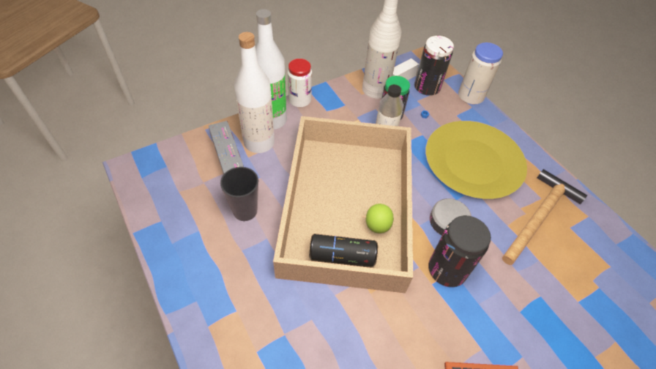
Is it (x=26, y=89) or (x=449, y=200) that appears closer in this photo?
(x=449, y=200)

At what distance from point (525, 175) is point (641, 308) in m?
0.351

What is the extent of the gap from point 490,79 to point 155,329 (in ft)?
4.102

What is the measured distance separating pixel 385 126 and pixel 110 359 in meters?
1.099

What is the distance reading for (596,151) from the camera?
1.960m

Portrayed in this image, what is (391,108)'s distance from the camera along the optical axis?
100.7cm

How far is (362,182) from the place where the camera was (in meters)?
1.023

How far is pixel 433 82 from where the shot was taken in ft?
3.827

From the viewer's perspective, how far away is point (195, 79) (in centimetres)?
211.6

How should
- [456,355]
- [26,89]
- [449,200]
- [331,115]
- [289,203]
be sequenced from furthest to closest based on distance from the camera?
1. [26,89]
2. [331,115]
3. [449,200]
4. [289,203]
5. [456,355]

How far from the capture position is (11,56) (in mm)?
1467

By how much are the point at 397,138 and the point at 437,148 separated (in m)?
0.111

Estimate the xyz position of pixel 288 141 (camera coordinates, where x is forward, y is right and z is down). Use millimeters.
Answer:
(1091, -97, -106)

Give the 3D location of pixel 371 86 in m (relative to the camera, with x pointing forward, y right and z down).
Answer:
(1.168, 0.116, -0.261)

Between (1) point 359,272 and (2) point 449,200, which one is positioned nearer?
(1) point 359,272

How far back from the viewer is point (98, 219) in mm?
1642

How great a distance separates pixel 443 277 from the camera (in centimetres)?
85.6

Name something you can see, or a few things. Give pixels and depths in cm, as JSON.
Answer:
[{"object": "bottle", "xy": [271, 66], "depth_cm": 96.0}, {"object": "jar", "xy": [459, 250], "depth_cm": 77.2}, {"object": "can", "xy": [446, 213], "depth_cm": 94.5}]
